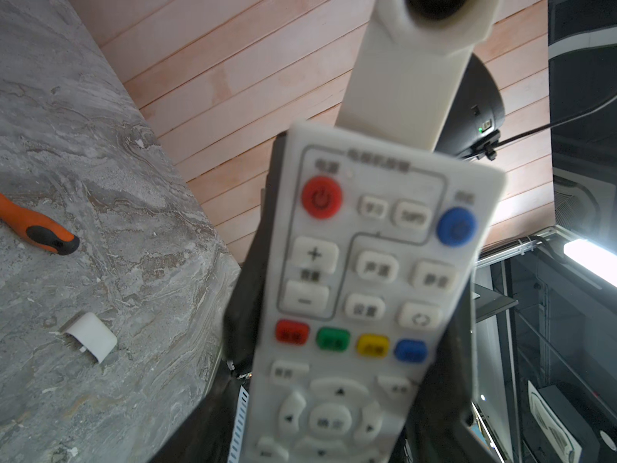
point (96, 366) depth from viewpoint = 33 centimetres
farther of point (80, 331) and point (216, 57) = point (216, 57)
range to point (301, 377) = 6 centimetres
3D dist point (80, 331) to point (262, 153) = 52 centimetres
point (262, 153) distance from lens = 71 centimetres
d(point (96, 366), point (149, 263)) = 17 centimetres
